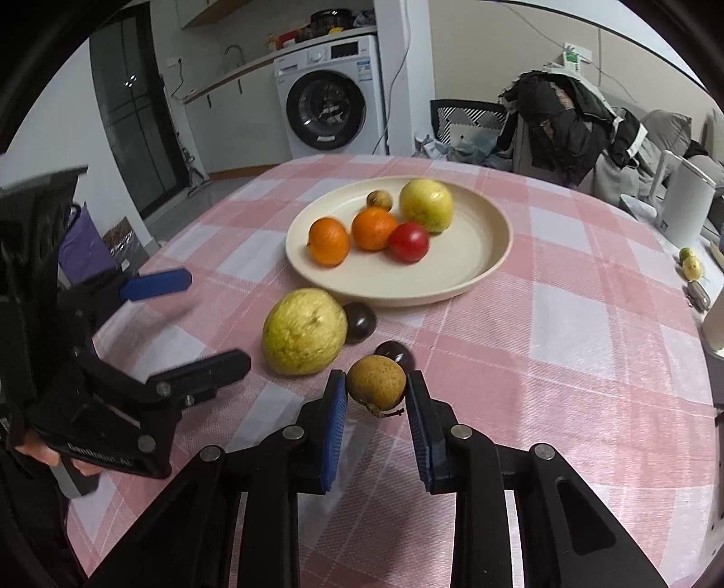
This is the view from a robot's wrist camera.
**Question:** would the tomato at [408, 239] be more than 1 cm across
**Answer:** yes

**Question:** would the yellow-green fruit at [305, 327] be more than 2 cm across
**Answer:** yes

**Question:** How far is the plate at [476, 244] to the yellow-green fruit at [305, 327]?
**Answer:** about 16.8 cm

**Question:** which is nearer, the yellow-green fruit at [305, 327] or the tomato at [408, 239]
**Answer:** the yellow-green fruit

